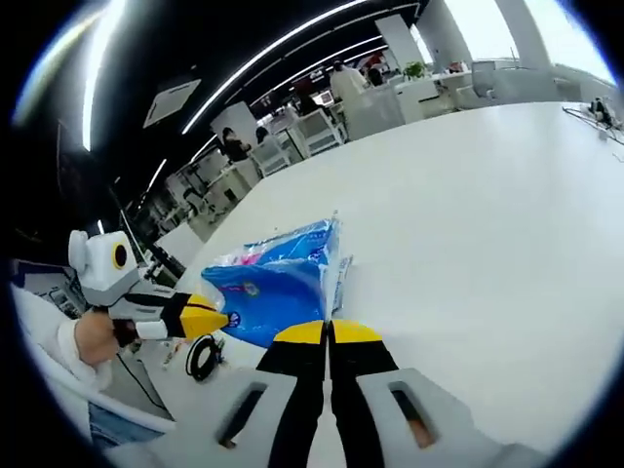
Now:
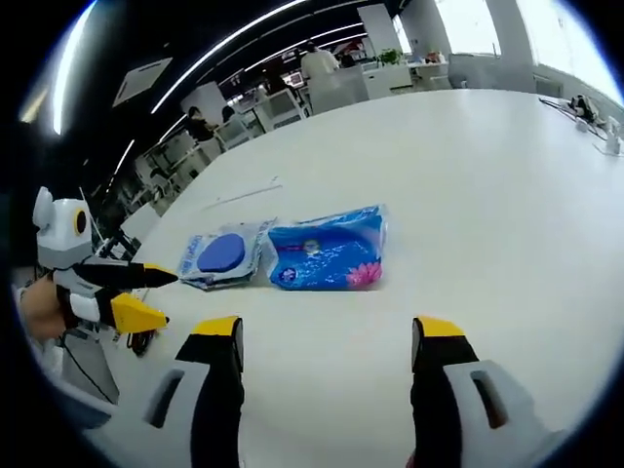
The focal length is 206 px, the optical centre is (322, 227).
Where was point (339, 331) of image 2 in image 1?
[418, 354]
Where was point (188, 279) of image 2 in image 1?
hidden
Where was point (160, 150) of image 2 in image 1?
[192, 169]
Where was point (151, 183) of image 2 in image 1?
[184, 201]
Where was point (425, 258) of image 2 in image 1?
[481, 291]
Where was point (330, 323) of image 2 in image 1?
[409, 348]
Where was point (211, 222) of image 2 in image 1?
hidden
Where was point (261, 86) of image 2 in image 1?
[289, 104]
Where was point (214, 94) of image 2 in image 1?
[243, 113]
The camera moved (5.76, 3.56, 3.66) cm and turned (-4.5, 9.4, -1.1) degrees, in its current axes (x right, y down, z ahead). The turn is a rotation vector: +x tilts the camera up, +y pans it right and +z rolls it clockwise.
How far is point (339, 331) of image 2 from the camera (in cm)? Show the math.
Same point in image 1: (418, 354)
Lens distortion: too large to triangulate
Estimated depth: about 17.1 cm
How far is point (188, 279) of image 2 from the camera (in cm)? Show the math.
Same point in image 1: hidden, so can't triangulate
Estimated depth: about 29.8 cm
